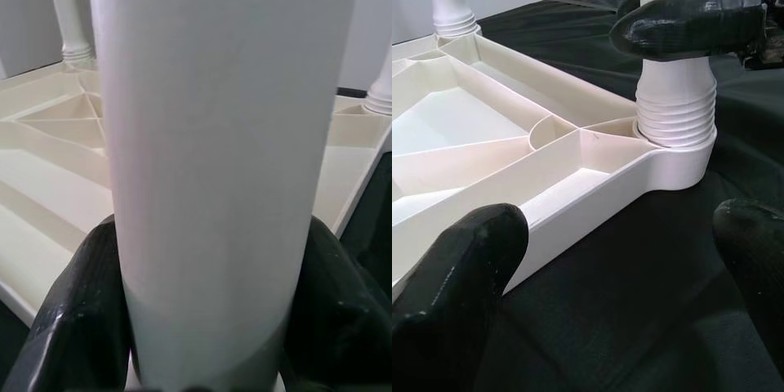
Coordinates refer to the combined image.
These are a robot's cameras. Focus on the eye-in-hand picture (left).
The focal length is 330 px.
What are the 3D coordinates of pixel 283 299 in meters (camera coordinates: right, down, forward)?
(0.016, 0.019, 0.062)

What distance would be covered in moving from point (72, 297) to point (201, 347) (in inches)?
0.99

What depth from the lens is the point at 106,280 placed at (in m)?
0.059

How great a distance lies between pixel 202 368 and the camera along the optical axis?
0.208 ft

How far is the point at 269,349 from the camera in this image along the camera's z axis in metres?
0.065

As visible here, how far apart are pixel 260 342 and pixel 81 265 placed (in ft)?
0.120

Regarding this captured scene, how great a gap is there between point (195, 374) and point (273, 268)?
0.087 ft

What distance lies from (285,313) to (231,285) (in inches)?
0.60

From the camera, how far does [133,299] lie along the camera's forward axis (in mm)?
62

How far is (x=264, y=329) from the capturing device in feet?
0.203

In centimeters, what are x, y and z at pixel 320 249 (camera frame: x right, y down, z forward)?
(2.4, 1.0, 6.5)

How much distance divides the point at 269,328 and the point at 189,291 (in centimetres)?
1.8

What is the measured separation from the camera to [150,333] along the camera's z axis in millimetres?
63

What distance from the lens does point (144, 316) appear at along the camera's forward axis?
0.202ft

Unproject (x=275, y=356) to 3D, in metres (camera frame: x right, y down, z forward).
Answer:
(0.016, 0.032, 0.068)

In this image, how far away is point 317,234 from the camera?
0.226 ft

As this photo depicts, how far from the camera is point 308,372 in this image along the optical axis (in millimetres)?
64

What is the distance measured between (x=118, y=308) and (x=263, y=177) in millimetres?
35
